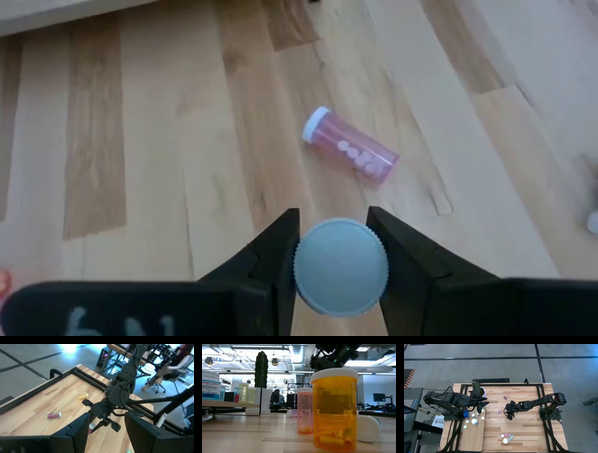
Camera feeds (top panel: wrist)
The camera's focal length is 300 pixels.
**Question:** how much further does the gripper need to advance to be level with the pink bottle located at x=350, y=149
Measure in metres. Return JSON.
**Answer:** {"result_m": 0.103}

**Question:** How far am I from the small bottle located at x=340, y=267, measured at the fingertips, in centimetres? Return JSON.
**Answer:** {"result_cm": 3.0}

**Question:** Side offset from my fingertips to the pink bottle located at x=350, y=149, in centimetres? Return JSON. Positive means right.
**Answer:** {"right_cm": 2.1}

